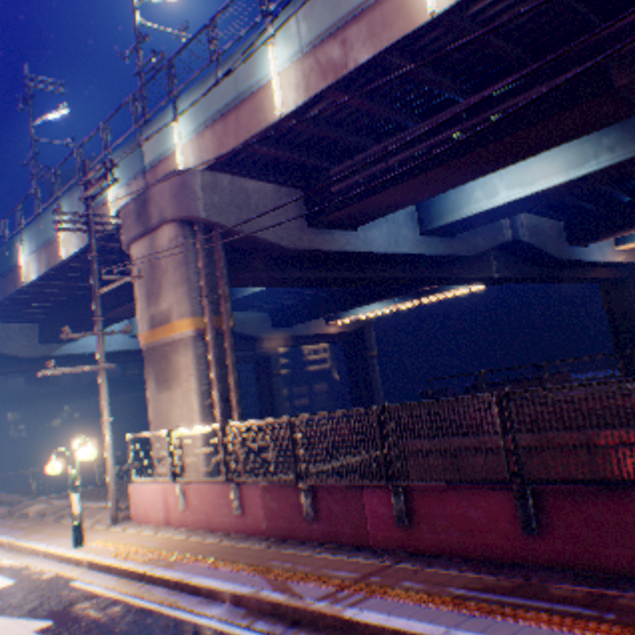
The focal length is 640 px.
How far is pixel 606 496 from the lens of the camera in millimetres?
7375

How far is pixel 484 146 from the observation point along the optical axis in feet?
49.5

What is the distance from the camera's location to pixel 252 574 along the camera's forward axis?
1051cm

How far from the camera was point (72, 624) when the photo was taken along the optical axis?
10478 millimetres

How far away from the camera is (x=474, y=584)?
26.5 feet

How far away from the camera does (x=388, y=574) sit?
9148mm

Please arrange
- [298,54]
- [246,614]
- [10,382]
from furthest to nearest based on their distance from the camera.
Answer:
[10,382], [298,54], [246,614]

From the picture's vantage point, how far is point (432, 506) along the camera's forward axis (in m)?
9.52

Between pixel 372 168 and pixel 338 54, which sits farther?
pixel 372 168

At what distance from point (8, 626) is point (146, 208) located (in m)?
11.8

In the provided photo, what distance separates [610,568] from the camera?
7.40 meters

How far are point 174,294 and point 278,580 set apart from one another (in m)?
10.4

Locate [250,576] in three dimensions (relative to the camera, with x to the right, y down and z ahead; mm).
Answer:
(-957, 3946, 10416)

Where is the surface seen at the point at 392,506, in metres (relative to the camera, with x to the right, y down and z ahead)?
(1.23, 2.90, 10.17)

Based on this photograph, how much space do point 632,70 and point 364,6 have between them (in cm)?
577

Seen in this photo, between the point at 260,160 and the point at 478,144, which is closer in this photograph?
the point at 478,144

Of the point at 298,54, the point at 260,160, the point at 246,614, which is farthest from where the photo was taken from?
the point at 260,160

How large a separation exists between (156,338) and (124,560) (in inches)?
295

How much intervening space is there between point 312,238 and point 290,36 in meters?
6.87

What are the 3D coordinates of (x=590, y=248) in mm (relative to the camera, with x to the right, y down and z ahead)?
(14632, -3756, 32446)

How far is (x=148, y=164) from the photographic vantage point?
2127 cm

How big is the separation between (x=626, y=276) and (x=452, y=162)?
26939 mm
